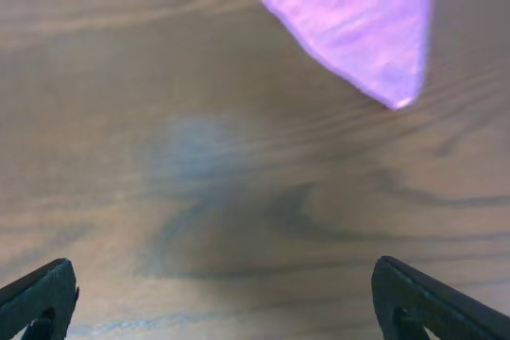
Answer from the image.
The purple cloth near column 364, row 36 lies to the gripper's right.
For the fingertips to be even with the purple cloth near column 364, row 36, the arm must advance 214 mm.
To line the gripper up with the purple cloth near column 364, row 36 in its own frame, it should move 123 mm right and 66 mm up.
